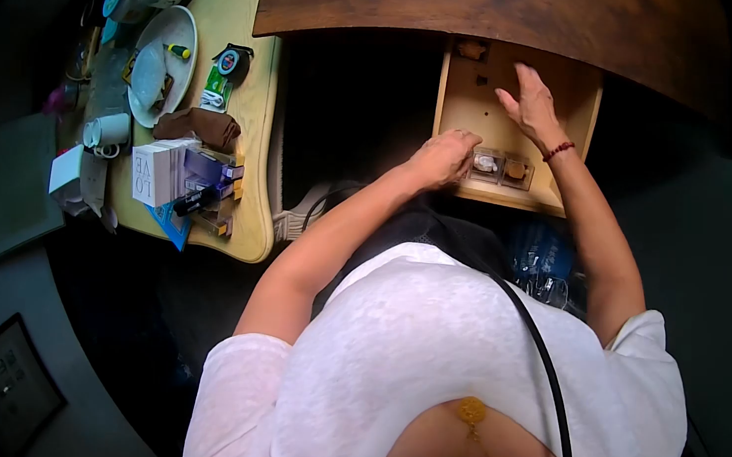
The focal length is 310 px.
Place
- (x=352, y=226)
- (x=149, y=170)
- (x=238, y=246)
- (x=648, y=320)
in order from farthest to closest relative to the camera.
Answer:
1. (x=238, y=246)
2. (x=149, y=170)
3. (x=352, y=226)
4. (x=648, y=320)

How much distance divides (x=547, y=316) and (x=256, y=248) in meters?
0.577

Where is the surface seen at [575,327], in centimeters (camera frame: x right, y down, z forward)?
(16.0, 7.9, 18.7)

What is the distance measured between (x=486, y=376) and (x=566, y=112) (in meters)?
0.518

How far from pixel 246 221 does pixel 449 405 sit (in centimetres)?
56.9

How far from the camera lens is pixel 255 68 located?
20.52 inches

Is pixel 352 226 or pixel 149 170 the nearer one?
pixel 352 226

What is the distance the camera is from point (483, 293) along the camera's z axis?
22.4cm

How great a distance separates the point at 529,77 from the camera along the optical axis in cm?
33.4

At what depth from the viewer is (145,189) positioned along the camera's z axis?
0.510 metres

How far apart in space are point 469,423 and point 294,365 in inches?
5.04

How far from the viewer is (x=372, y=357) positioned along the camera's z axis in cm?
19.3

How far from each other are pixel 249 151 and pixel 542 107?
52.8 cm

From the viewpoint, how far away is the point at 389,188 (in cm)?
35.7

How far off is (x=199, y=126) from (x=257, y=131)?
0.145m

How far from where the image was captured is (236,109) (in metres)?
0.556

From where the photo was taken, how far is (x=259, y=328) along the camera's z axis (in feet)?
0.915

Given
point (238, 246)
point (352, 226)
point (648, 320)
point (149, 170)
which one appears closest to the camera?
point (648, 320)

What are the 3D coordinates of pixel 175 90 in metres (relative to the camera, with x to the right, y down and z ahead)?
(-0.477, -0.326, 0.580)

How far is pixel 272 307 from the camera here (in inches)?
11.46

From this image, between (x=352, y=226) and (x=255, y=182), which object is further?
(x=255, y=182)

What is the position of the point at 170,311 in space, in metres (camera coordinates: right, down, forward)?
(-1.677, 0.682, 2.131)

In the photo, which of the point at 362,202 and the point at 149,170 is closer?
the point at 362,202
